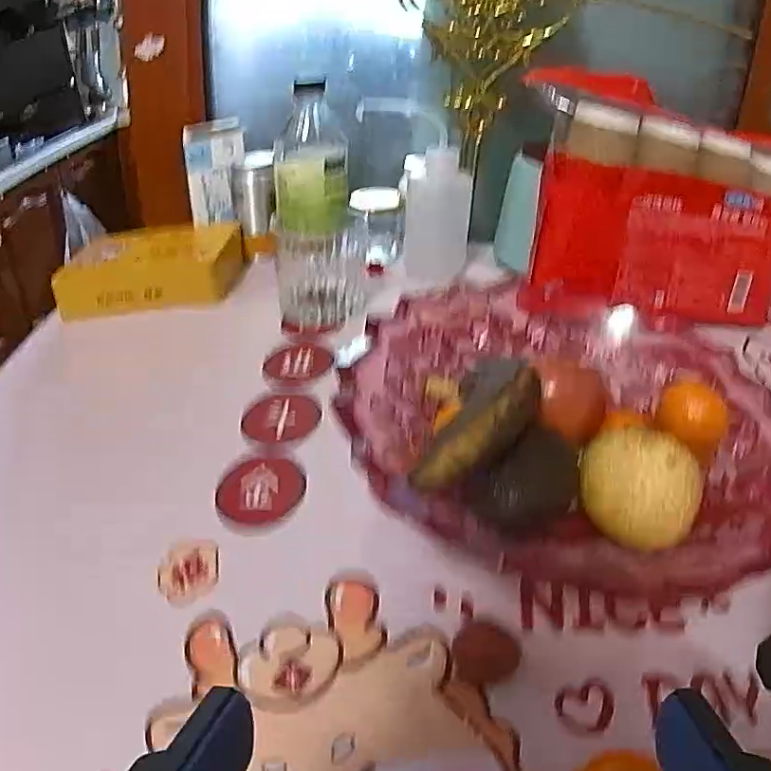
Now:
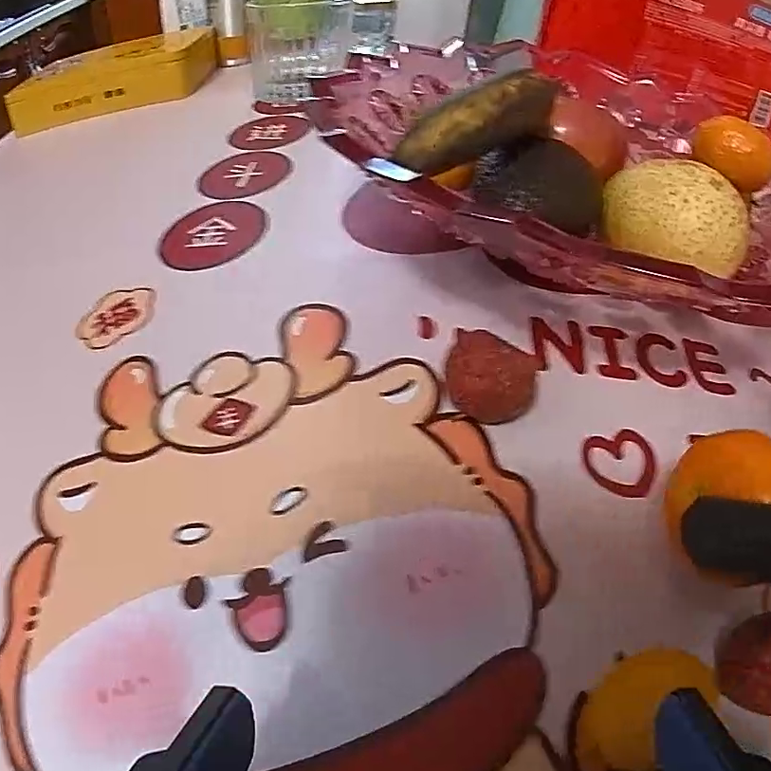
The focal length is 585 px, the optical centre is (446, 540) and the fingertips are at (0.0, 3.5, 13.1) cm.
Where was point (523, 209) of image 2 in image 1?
[516, 503]
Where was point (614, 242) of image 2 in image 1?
[587, 514]
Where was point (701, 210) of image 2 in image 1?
[656, 494]
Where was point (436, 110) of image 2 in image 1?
[441, 433]
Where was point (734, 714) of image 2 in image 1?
out of view
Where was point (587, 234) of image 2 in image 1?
[567, 510]
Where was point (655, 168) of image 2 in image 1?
[622, 445]
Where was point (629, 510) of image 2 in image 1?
[588, 747]
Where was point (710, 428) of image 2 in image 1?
[660, 669]
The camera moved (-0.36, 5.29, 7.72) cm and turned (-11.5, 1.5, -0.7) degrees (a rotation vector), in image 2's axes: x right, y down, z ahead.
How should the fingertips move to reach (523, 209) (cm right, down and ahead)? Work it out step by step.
Same point in image 1: (516, 503)
Lens distortion: too large to triangulate
Depth ≈ 19.2 cm
Right of the camera ≈ 2.9 cm
Down from the camera ≈ -12.4 cm
Offset = (right, down, depth) − fingertips = (2.9, -12.4, 19.2) − (0.0, 3.5, 13.1) = (2.9, -15.9, 6.1) cm
Between the fingers? no
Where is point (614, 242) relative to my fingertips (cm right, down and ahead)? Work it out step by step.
Same point in image 1: (587, 514)
Lens distortion: too large to triangulate
Depth ≈ 22.1 cm
Right of the camera ≈ 7.2 cm
Down from the camera ≈ -12.9 cm
Offset = (right, down, depth) − fingertips = (7.2, -12.9, 22.1) − (0.0, 3.5, 13.1) = (7.2, -16.4, 9.0) cm
Between the fingers? no
